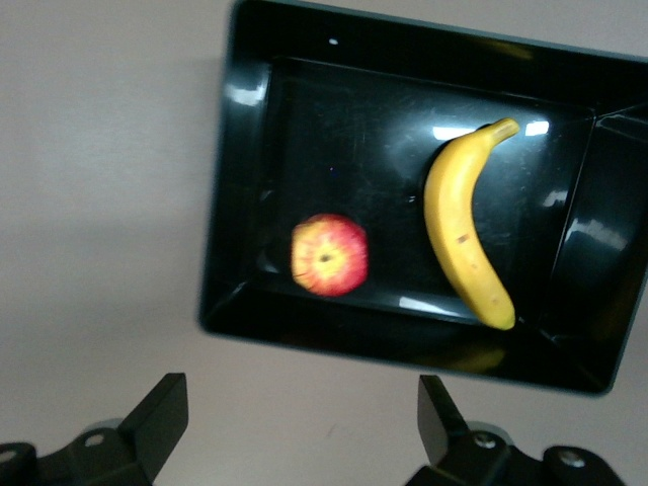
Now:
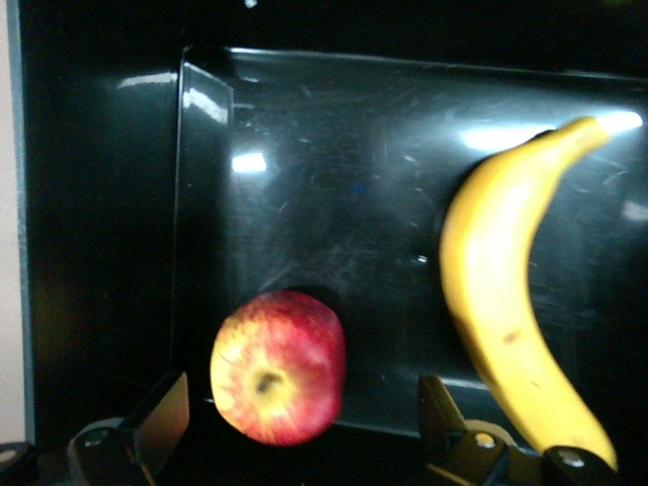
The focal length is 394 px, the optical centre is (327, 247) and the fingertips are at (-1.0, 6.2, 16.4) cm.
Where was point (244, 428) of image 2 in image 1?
[312, 284]
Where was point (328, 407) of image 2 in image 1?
[360, 272]
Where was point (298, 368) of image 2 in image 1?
[346, 249]
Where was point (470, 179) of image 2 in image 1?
[443, 151]
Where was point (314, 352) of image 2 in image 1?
[354, 241]
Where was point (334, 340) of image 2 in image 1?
[364, 237]
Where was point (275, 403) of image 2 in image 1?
[331, 269]
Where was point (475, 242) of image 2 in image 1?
[445, 184]
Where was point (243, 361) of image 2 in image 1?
[316, 243]
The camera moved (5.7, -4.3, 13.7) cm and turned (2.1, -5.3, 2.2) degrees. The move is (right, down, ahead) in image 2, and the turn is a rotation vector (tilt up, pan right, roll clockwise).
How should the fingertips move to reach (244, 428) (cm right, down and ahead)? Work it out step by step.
In image 1: (312, 284)
Lens distortion: small
Without the rotation = (312, 284) rotated by (-2.1, 5.3, -2.2) degrees = (350, 299)
Shift in y = 299 - 428 = -129 px
Pixels from centre = 299 - 247 = 52 px
Depth = (focal length * move down - pixels from centre * move ahead) / shift = (394 * (-4.3) - 52 * 13.7) / (-129) = (-1694.2 - 712.4) / (-129) = -2406.6 / (-129) = 18.7 cm
Right of the camera = (x - centre x) * depth / focal length = (244 - 327) * 18.7 / 394 = -3.9 cm
Down from the camera = (y - centre y) * depth / focal length = (428 - 247) * 18.7 / 394 = 8.6 cm
Offset = (right, down, depth) - fingertips = (-3.9, 8.6, 18.7) - (-1.0, 6.2, 16.4) = (-2.9, 2.4, 2.3) cm
If I closed now, would that point be between the fingertips? no
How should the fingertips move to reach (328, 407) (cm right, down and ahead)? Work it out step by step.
In image 1: (360, 272)
Lens distortion: small
Without the rotation = (360, 272) rotated by (-2.1, 5.3, -2.2) degrees = (398, 285)
Shift in y = 285 - 407 = -122 px
Pixels from centre = 285 - 247 = 38 px
Depth = (focal length * move down - pixels from centre * move ahead) / shift = (394 * (-4.3) - 38 * 13.7) / (-122) = (-1694.2 - 520.6) / (-122) = -2214.8 / (-122) = 18.2 cm
Right of the camera = (x - centre x) * depth / focal length = (328 - 327) * 18.2 / 394 = 0.0 cm
Down from the camera = (y - centre y) * depth / focal length = (407 - 247) * 18.2 / 394 = 7.4 cm
Offset = (right, down, depth) - fingertips = (0.0, 7.4, 18.2) - (-1.0, 6.2, 16.4) = (1.0, 1.2, 1.8) cm
If I closed now, would that point be between the fingertips? no
